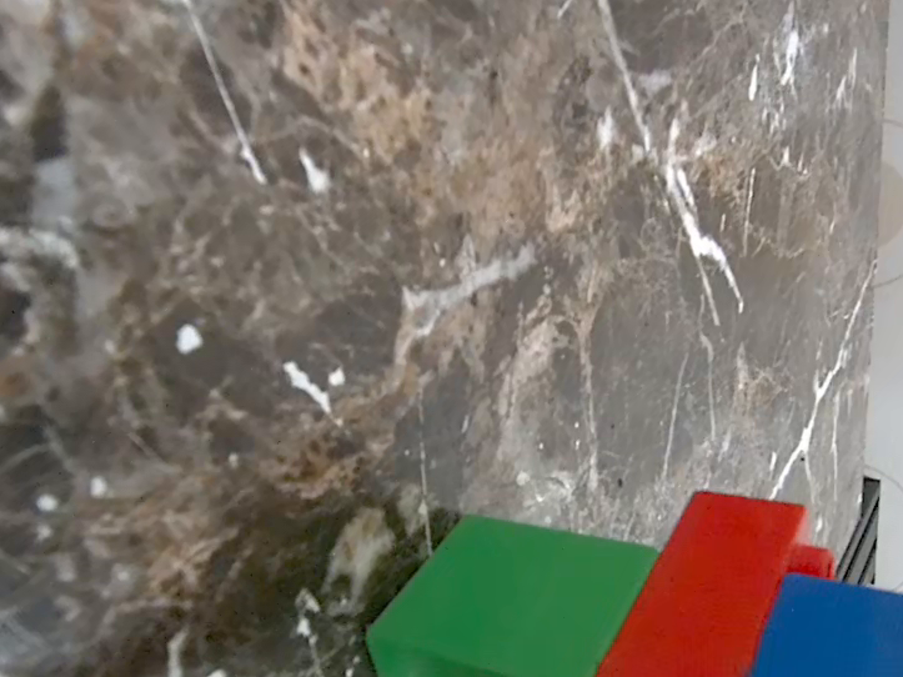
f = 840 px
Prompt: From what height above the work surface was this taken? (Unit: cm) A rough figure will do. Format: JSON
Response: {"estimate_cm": 9}

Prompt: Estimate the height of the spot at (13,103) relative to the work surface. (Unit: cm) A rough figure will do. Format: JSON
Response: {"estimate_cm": 0}

